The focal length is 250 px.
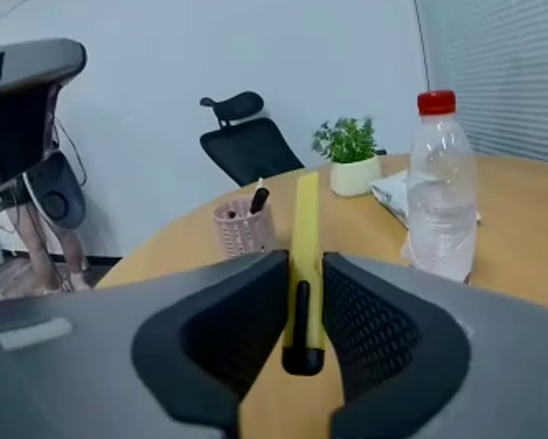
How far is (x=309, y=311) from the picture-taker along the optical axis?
0.112 meters

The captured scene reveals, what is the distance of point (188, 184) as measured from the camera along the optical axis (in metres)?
1.478

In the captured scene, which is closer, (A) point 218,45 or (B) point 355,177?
(B) point 355,177

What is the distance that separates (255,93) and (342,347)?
4.125 ft

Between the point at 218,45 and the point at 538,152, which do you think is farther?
the point at 218,45

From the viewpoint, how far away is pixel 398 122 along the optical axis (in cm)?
117.9

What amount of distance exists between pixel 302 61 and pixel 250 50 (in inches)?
11.47

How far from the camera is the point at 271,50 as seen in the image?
1.083 m

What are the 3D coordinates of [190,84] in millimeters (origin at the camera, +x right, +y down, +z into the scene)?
(-479, -701, 1207)

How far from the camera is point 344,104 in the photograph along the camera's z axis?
117.3cm

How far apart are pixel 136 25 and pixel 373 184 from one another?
1536 mm

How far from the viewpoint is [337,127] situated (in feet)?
1.762

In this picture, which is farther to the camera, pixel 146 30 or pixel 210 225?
pixel 146 30

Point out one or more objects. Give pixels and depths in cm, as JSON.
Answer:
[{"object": "pink pen cup", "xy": [243, 221], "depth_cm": 32.6}, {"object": "small potted plant", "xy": [354, 155], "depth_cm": 53.0}, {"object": "red cap", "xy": [436, 103], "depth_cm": 15.0}, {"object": "slim yellow utility knife", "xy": [306, 263], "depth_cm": 11.9}]

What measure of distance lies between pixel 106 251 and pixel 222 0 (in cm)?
186.8

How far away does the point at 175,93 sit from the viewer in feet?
4.049

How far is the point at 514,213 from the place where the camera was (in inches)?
12.32

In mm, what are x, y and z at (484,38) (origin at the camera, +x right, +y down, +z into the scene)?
(658, -514, 468)
